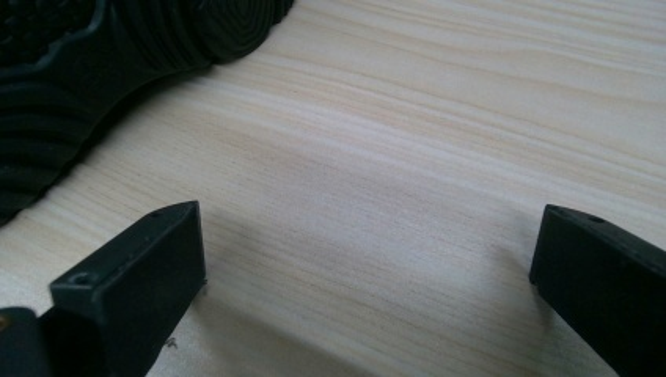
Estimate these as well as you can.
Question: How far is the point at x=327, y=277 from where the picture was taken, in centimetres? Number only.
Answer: 9.8

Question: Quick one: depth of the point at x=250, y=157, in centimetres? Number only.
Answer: 11.6

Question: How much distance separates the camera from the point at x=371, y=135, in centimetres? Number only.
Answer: 11.9

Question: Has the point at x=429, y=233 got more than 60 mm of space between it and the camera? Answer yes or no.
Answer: yes

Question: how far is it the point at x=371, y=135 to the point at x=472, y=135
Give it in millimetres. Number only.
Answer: 35

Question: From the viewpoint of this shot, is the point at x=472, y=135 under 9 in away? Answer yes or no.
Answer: yes

